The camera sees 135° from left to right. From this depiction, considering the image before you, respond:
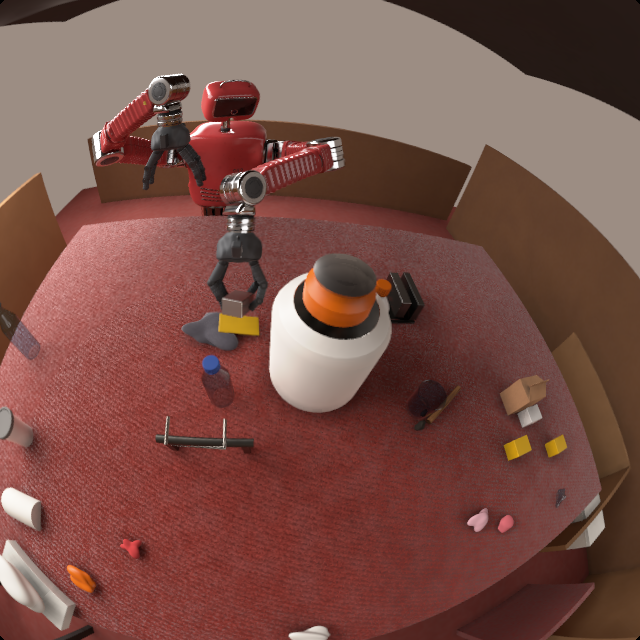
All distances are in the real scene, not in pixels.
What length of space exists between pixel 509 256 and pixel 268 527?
258.4cm

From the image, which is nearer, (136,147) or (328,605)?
(328,605)

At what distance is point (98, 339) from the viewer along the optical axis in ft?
1.685

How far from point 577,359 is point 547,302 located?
606mm

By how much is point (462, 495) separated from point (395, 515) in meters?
0.166

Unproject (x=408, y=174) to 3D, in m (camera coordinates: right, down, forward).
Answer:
(0.958, -1.575, 2.536)

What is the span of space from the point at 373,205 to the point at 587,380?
264.6 centimetres

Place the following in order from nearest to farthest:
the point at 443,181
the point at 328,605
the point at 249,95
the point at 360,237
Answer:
the point at 328,605 → the point at 249,95 → the point at 360,237 → the point at 443,181

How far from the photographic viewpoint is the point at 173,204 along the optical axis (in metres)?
2.259

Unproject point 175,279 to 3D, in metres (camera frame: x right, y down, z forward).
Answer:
(-0.404, -0.113, 0.678)

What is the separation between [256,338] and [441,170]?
2956 millimetres

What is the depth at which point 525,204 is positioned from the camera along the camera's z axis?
5.612 feet

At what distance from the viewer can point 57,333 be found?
487 millimetres

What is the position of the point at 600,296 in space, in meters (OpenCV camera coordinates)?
(1.886, -0.158, 1.114)

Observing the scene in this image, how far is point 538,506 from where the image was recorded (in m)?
0.413

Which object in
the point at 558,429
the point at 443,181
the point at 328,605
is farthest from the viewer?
the point at 443,181

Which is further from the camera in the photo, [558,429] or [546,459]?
[558,429]

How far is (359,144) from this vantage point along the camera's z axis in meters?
2.244

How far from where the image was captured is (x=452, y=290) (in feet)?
2.842

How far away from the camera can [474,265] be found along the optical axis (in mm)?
1019

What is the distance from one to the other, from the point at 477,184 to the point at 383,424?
2830 millimetres

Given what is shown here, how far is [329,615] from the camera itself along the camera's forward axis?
265 millimetres

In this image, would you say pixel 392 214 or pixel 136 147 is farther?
pixel 392 214
